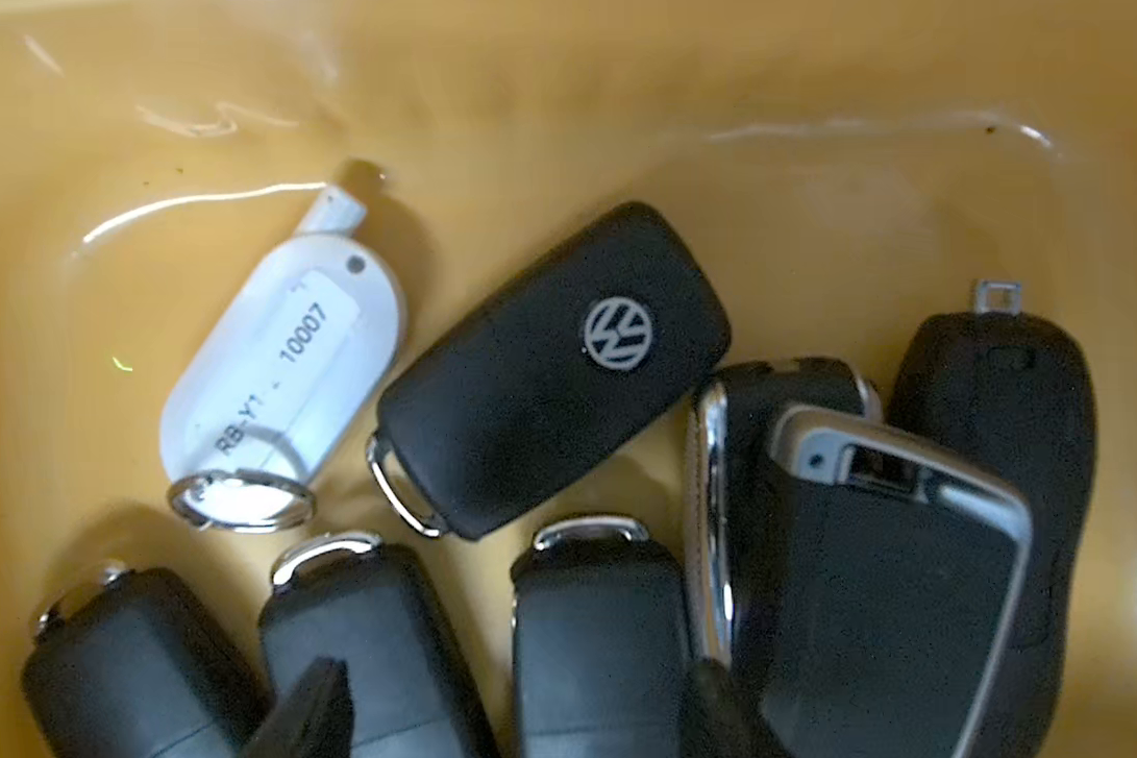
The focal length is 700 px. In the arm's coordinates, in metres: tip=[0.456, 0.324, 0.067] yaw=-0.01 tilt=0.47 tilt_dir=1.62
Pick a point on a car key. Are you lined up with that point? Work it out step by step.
Car key: pixel (599, 703)
Going straight down, the gripper lands at: (547, 608)
Gap right in the image ≈ 0.009 m
Gap up in the image ≈ -0.015 m
Image right, in the arm's axes = (cos(yaw), sin(yaw)) = (cos(-0.01), sin(-0.01)) = (1.000, -0.010)
Image up, in the arm's axes = (-sin(yaw), cos(yaw)) = (0.010, 1.000)
Move = gap right * image right + gap up * image up = 0.009 * (1.000, -0.010) + (-0.015) * (0.010, 1.000) = (0.009, -0.015) m
Goal = tip + move = (0.456, 0.324) + (0.009, -0.015) = (0.465, 0.309) m
Length of the move = sqrt(0.009^2 + (-0.015)^2) = 0.017 m
Lined up (within 0.02 m)? 0.017 < 0.02, so yes
